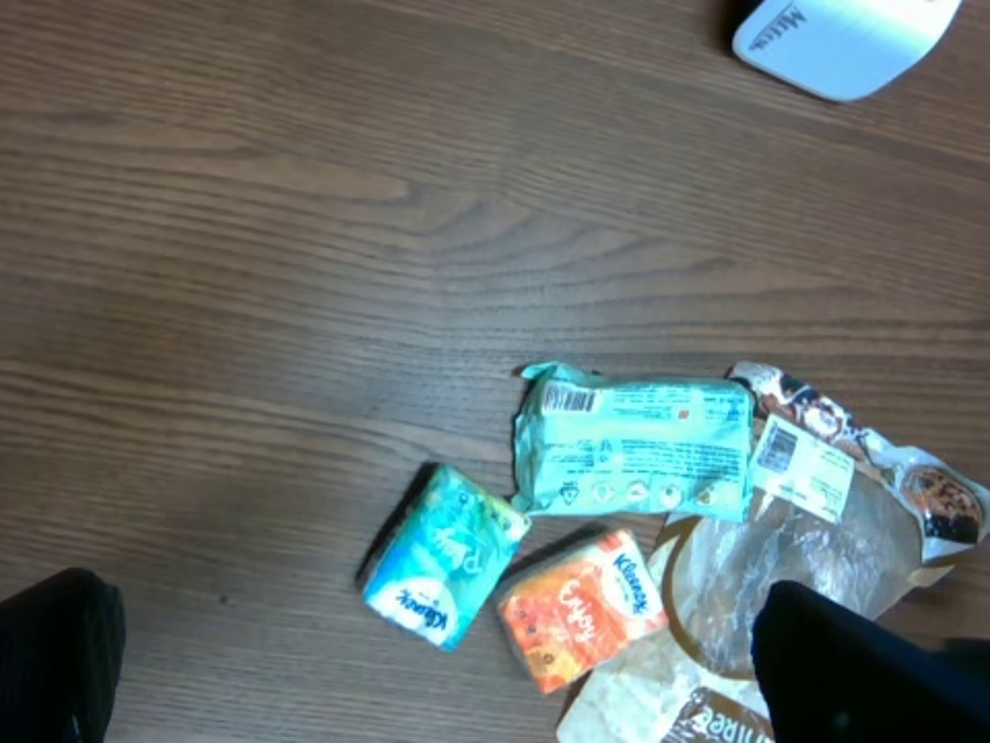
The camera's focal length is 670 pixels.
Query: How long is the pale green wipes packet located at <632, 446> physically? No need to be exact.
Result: approx. 12 cm
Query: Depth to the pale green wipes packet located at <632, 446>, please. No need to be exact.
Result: approx. 33 cm
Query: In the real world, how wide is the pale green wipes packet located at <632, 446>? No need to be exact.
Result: approx. 6 cm
